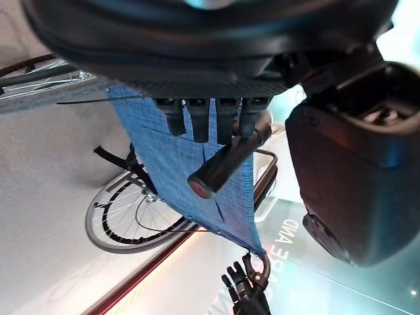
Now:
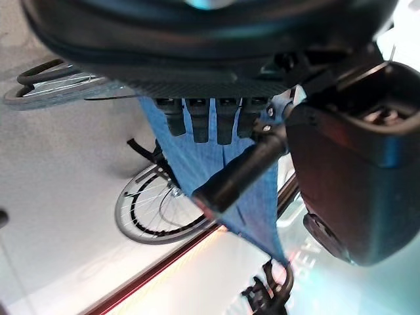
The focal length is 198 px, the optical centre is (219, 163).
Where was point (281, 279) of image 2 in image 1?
[260, 268]
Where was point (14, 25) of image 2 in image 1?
out of view
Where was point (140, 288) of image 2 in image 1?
[117, 302]
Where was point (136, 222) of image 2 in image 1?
[110, 232]
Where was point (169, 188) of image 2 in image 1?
[144, 195]
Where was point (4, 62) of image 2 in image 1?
out of view
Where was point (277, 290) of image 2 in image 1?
[257, 279]
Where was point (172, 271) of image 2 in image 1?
[151, 280]
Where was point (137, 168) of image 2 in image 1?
[106, 178]
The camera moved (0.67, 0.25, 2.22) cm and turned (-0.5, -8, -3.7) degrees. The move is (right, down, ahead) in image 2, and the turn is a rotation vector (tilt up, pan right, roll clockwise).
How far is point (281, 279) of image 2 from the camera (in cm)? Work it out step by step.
In image 1: (260, 268)
Lens distortion: small
Without the rotation = (260, 268) rotated by (0.5, 8, 3.7) degrees = (282, 273)
Disparity in y = 273 - 279 = -6 px, too small to triangulate
Estimated depth: about 47.6 cm
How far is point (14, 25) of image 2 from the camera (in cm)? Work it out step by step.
In image 1: out of view, so can't triangulate
Estimated depth: about 49.2 cm
